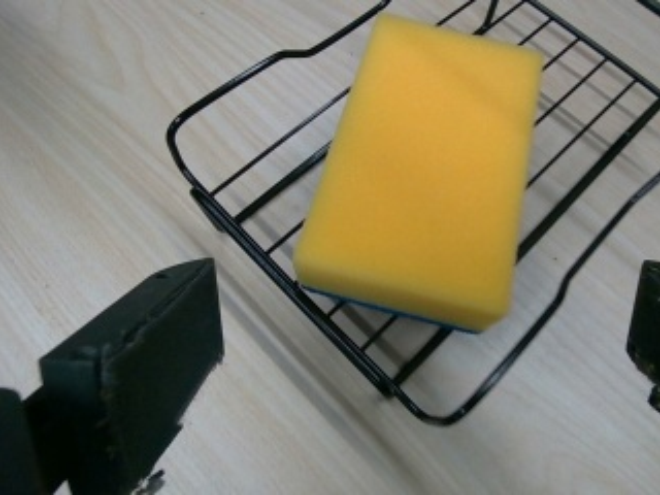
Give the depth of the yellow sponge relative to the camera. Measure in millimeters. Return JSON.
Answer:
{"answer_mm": 144}
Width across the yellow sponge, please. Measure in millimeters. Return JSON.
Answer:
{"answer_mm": 68}
